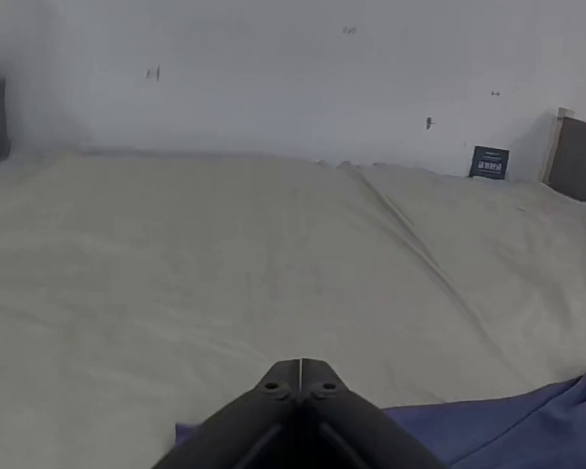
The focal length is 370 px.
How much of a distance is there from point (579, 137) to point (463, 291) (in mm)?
1070

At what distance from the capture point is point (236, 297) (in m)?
0.50

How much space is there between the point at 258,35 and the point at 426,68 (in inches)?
23.64

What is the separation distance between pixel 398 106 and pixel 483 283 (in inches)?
32.67

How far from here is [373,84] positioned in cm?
117.8

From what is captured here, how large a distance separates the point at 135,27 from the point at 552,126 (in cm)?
167.1

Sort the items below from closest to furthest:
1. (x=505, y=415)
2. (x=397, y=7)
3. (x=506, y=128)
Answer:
(x=505, y=415) < (x=397, y=7) < (x=506, y=128)

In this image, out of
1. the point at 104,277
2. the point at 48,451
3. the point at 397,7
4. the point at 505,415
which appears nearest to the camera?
the point at 48,451

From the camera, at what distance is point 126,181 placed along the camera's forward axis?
2.740ft

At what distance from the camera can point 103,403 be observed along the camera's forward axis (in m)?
0.31

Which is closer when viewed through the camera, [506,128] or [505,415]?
[505,415]

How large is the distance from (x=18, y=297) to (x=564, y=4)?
1.94m

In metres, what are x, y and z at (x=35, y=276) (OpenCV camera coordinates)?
(-0.379, 0.070, 0.458)

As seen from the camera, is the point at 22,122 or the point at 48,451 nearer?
the point at 48,451

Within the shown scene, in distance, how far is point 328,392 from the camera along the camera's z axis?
0.300ft

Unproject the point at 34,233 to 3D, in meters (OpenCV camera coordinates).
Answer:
(-0.463, 0.007, 0.556)

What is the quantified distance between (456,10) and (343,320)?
3.939 feet

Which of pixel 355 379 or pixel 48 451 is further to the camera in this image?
pixel 355 379

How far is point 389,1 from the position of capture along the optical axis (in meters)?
1.05

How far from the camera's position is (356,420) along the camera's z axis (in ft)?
0.26

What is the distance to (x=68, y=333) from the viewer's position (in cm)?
38.2

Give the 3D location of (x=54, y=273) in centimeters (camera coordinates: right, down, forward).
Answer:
(-35.2, 6.5, 47.2)

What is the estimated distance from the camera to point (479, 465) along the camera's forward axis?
0.28m
